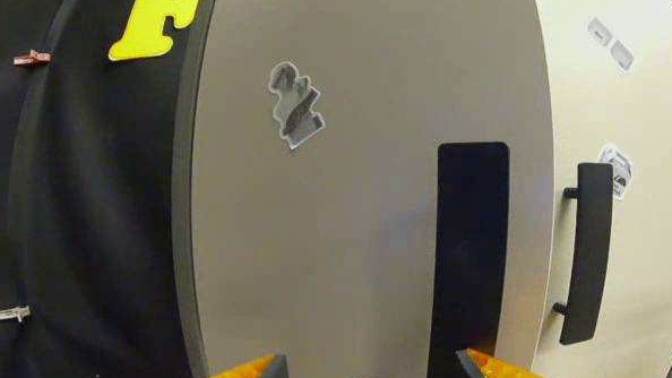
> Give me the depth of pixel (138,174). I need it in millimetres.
Close to 742 mm.
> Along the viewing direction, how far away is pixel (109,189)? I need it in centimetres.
Its depth is about 72.9 cm.
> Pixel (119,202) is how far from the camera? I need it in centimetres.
It's about 73.2 cm away.
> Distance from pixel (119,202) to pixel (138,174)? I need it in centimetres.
The distance is about 8.7 cm.
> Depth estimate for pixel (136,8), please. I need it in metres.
About 0.749 m.
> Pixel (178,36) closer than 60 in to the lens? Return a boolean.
true
